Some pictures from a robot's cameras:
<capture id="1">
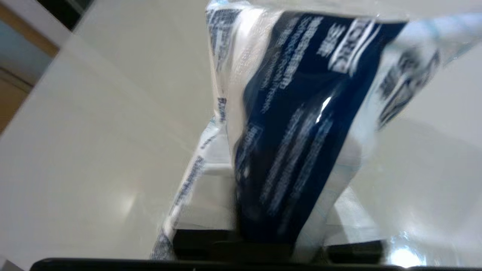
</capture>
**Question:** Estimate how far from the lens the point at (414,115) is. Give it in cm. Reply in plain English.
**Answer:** I'd estimate 18.8cm.

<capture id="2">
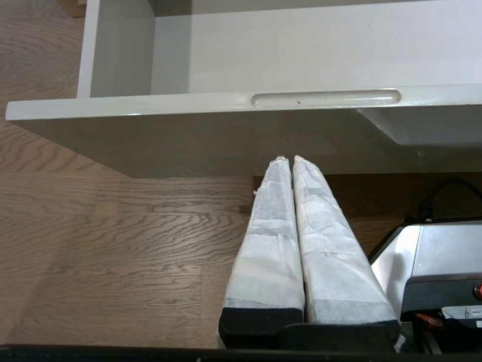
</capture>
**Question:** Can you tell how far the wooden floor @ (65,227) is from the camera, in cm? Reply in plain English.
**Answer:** That's 93.9cm.

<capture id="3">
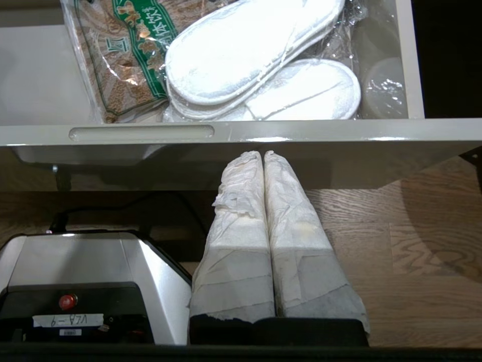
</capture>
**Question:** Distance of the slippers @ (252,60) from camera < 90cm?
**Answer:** yes

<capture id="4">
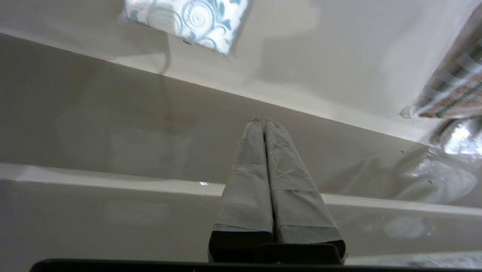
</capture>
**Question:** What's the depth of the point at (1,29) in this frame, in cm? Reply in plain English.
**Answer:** Estimated at 23.8cm.

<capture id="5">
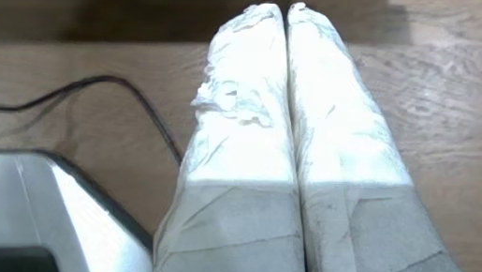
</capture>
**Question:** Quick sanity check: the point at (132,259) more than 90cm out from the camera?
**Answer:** no

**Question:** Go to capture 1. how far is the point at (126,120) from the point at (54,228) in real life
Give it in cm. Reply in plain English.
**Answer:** About 12.9cm, straight-line.

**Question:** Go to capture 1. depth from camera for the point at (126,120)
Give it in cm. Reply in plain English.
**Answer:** The camera is 27.1cm from the point at (126,120).

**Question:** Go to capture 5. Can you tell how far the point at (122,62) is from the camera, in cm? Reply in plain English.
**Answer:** Close to 86.9cm.

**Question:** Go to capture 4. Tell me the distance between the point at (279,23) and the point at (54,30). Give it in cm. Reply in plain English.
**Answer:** The distance is about 24.3cm.

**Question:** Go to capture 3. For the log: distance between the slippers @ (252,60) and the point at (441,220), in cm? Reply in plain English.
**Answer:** Around 69.8cm, point to point.

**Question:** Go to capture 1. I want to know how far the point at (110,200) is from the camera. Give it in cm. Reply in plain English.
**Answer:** It's roughly 23.8cm from the lens.

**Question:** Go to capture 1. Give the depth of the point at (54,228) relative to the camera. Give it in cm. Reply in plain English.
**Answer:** Depth: 24.4cm.

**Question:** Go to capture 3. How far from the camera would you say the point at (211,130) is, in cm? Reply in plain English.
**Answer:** Estimated at 25.9cm.

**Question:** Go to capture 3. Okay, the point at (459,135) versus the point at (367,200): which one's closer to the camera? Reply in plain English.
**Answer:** The point at (459,135), I think.

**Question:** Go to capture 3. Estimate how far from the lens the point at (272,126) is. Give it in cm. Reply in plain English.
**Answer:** Roughly 25.8cm from the viewpoint.

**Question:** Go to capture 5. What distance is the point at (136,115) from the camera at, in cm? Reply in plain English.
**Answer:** It's roughly 86.2cm from the lens.

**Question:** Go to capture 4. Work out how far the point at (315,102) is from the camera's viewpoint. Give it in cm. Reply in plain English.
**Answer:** Estimated at 38.1cm.

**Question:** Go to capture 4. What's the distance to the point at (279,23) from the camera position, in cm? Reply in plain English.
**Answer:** The camera is 29.2cm from the point at (279,23).

